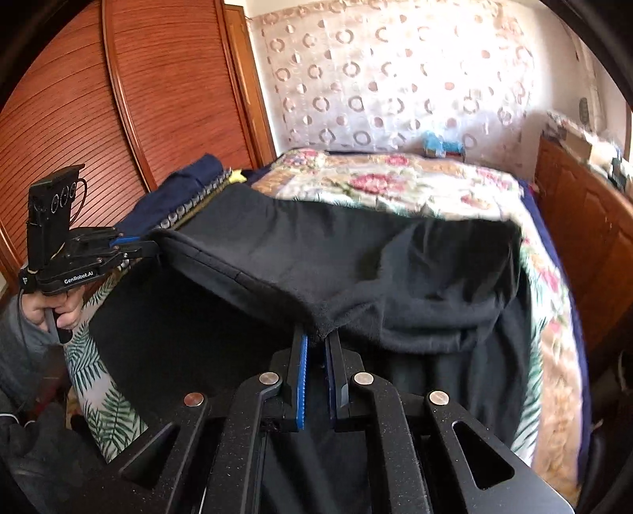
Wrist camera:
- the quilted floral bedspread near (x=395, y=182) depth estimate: 1087mm
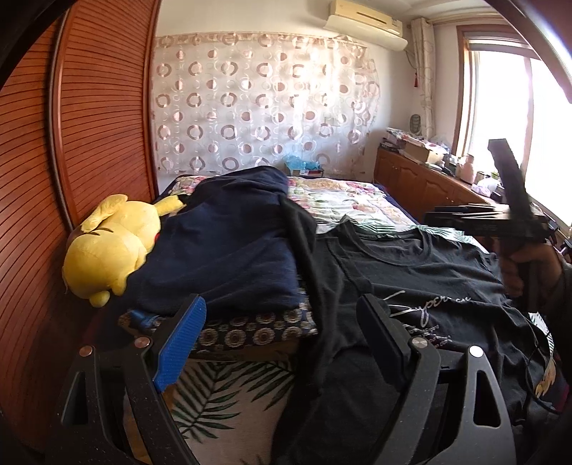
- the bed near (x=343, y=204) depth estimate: 1200mm
